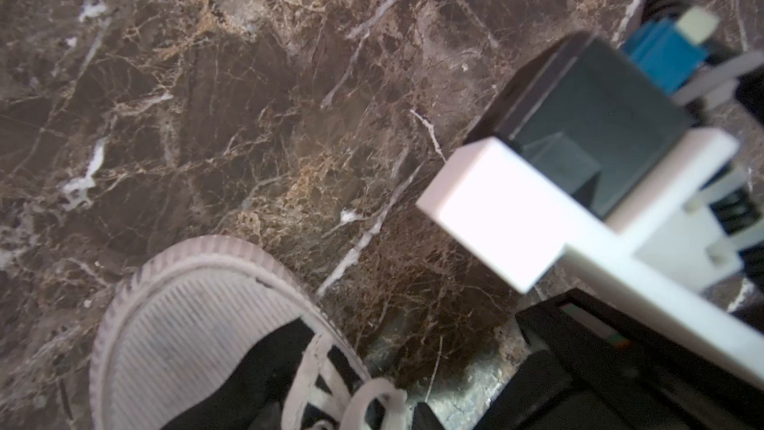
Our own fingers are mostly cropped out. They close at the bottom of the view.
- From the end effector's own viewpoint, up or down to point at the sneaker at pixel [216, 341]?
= up
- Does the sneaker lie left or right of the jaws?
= left
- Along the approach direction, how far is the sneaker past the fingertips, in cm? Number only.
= 1.8
